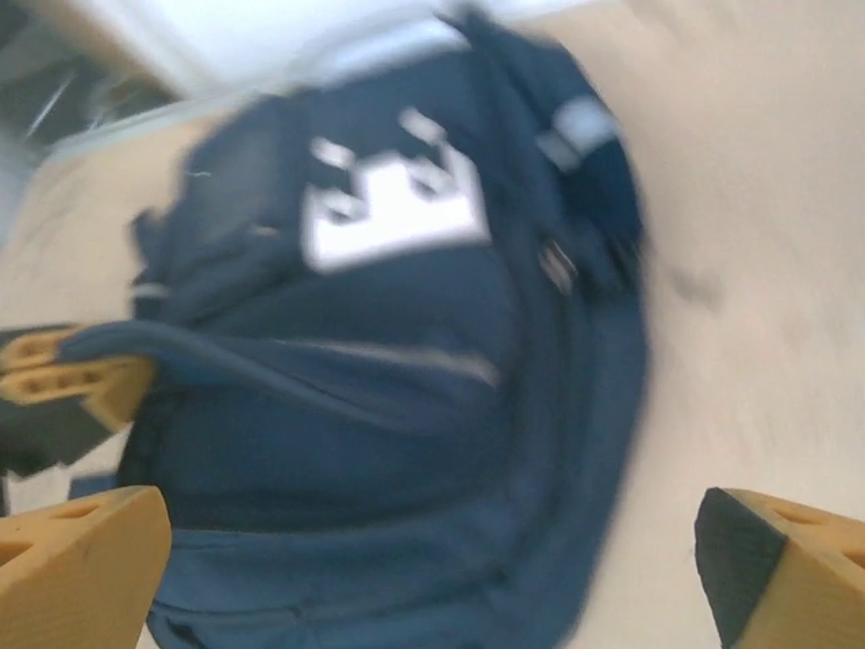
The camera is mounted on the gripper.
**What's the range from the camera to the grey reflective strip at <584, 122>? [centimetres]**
31.0

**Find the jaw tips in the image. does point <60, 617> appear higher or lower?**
Lower.

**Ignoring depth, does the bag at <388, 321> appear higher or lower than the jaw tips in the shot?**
Higher.

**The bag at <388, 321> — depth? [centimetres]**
30.3

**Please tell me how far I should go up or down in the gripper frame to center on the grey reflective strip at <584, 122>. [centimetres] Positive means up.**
3.7

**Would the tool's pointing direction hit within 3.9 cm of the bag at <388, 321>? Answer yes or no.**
No.

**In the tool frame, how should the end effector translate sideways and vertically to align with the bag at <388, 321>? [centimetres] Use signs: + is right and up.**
-2.6, -6.4

